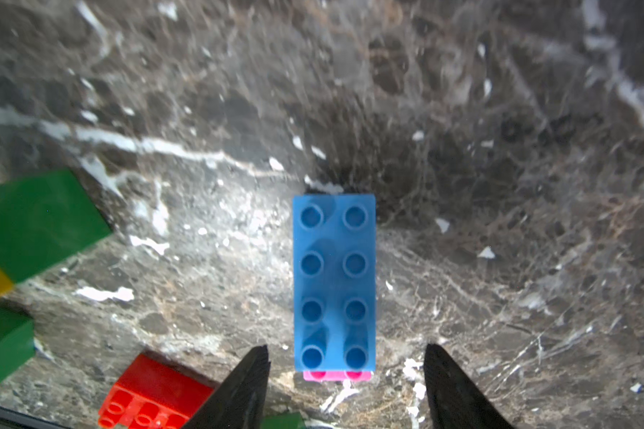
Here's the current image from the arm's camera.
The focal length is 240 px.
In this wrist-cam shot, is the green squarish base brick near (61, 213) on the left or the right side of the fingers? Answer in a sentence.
In the photo, the green squarish base brick near (61, 213) is found to the left of the gripper.
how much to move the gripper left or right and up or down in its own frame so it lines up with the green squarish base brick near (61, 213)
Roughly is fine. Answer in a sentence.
To center the green squarish base brick near (61, 213) on the tool axis, the gripper moves 12 centimetres left and 4 centimetres up.
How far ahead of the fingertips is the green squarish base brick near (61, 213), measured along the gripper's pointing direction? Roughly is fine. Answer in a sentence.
Only counting the approach direction, the green squarish base brick near (61, 213) is forward of the fingertip plane by 3 centimetres.
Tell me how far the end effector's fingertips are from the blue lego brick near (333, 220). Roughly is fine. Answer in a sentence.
The straight-line distance between the gripper tips and the blue lego brick near (333, 220) is 5 centimetres.
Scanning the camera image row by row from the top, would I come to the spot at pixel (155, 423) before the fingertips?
No.
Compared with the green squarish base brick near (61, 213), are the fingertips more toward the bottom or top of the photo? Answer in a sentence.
The fingertips are closer to the bottom edge than the green squarish base brick near (61, 213).
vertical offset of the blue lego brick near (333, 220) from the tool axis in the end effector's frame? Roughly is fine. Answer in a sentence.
The gripper's vertical error to the blue lego brick near (333, 220), expressed in its own frame, is 5 centimetres up.
